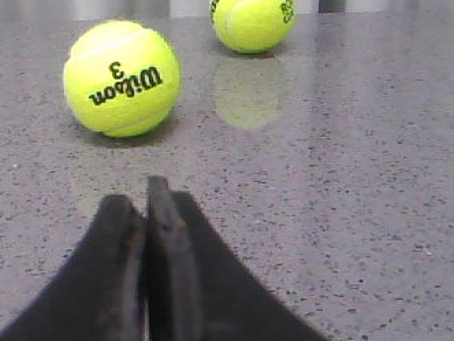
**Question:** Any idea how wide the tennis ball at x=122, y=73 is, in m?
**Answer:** 0.066

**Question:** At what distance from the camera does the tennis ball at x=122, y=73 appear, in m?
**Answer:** 0.365

